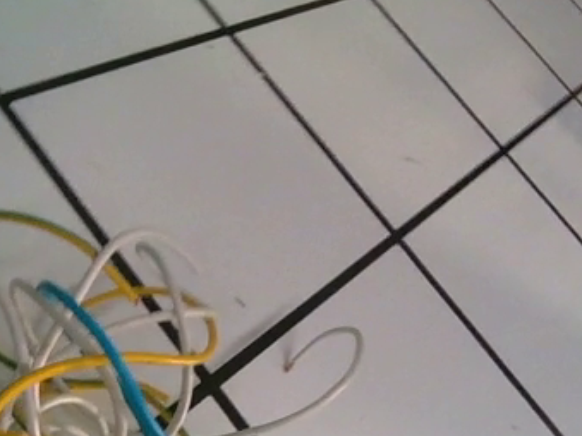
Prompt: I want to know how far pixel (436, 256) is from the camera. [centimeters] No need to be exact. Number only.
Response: 25

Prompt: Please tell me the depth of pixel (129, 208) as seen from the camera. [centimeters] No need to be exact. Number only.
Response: 19

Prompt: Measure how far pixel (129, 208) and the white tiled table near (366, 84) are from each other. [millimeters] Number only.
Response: 135

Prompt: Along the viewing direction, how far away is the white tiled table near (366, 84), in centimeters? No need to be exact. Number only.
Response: 29

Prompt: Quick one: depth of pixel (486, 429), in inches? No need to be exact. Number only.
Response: 9

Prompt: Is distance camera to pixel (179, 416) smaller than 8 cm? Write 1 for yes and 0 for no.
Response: 0

